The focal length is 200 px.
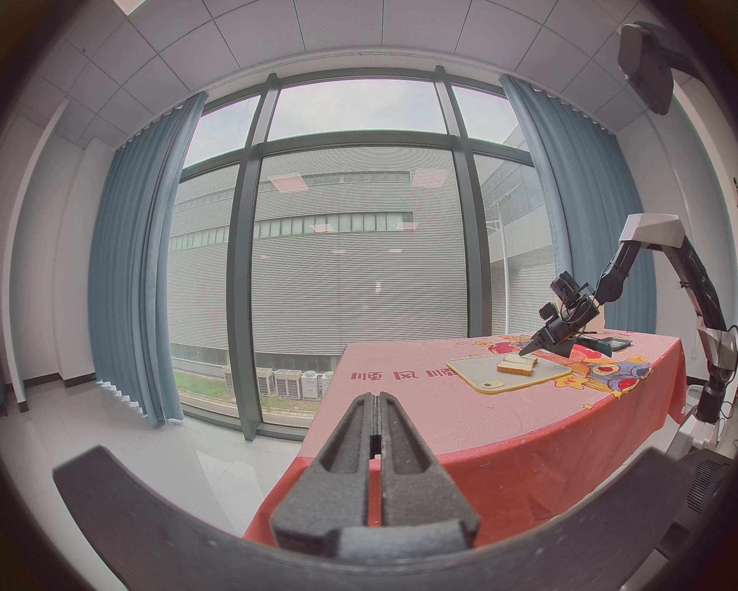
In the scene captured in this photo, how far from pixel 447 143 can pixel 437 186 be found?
367mm

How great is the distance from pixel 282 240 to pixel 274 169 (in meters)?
0.55

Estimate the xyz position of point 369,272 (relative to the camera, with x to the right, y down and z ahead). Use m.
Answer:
(0.006, -0.141, 1.197)

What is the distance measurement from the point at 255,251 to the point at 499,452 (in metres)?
1.46

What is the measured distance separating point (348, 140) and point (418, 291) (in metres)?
1.11

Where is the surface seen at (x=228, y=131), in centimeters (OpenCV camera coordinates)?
(-117.9, -138.6, 116.6)

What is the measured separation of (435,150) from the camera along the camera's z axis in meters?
1.19

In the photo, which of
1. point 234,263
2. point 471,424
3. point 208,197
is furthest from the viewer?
point 208,197

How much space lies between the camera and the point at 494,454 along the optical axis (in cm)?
16.2

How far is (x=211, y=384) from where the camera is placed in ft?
3.85

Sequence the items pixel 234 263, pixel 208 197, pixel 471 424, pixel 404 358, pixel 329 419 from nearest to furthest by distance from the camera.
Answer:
1. pixel 471 424
2. pixel 329 419
3. pixel 404 358
4. pixel 234 263
5. pixel 208 197

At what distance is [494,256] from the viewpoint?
3.544ft

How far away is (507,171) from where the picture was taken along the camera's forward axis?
1074 millimetres

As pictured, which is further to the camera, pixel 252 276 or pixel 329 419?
pixel 252 276

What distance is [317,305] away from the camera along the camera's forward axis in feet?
3.94

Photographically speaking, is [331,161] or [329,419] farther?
[331,161]

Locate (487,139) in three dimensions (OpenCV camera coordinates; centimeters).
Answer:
(86.4, -114.1, 109.5)

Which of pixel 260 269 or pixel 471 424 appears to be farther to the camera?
pixel 260 269

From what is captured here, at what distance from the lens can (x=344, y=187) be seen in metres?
1.19

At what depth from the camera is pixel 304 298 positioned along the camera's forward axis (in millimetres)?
1203

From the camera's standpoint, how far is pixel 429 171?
1.19 meters

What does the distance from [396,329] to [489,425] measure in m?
0.99

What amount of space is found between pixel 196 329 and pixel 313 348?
35.86 inches
